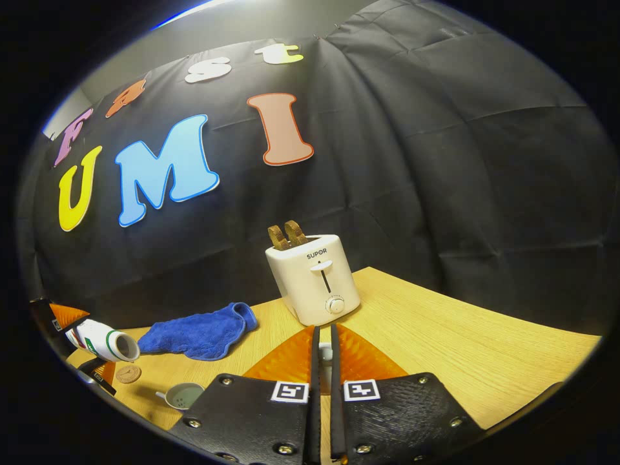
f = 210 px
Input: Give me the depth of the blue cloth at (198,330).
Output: The distance from the camera to the blue cloth at (198,330) is 35.2 cm.
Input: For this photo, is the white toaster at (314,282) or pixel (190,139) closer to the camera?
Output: Measured from the camera, the closer of the white toaster at (314,282) and pixel (190,139) is the white toaster at (314,282).
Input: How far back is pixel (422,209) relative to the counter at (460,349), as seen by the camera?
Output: In this image, pixel (422,209) is behind the counter at (460,349) by roughly 31.9 cm.
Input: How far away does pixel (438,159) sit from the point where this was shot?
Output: From the look of it, pixel (438,159) is 38.5 cm from the camera.
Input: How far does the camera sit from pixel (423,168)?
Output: From the viewpoint of this photo, pixel (423,168) is 42.5 cm away.
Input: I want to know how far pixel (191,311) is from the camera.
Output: The camera is separated from pixel (191,311) by 48.3 cm.
